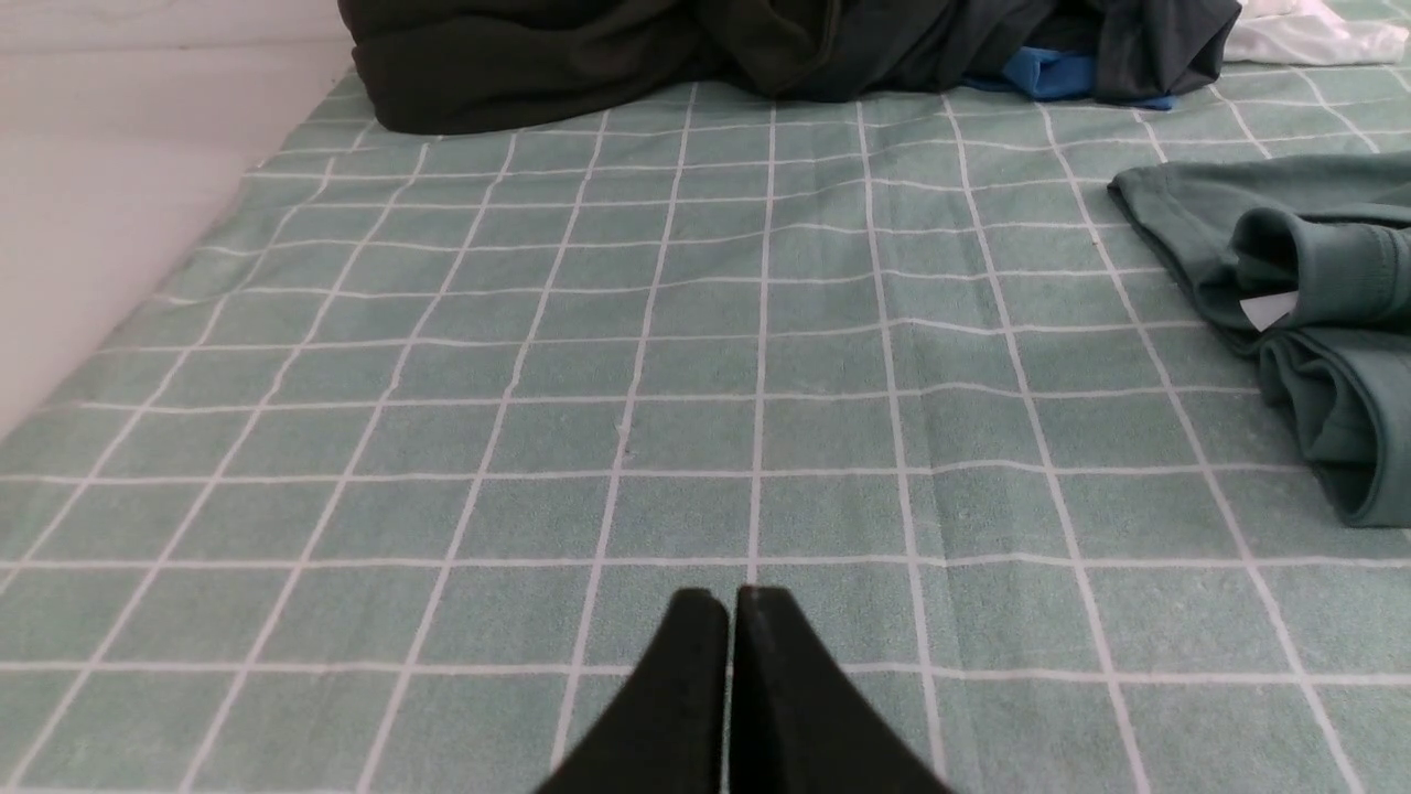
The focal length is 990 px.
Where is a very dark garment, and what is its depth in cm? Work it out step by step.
Pixel: (529, 55)
Endpoints: (356, 67), (1220, 67)
Size in pixels = 1220 - 356 = 864 px
Actual size ~ 47.4 cm
Distance from the camera = focal length * actual size / size in pixels = 990 * 47.4 / 864 = 54.3 cm
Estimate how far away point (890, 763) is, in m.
0.08
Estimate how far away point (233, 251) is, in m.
0.48
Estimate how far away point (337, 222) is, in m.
0.49
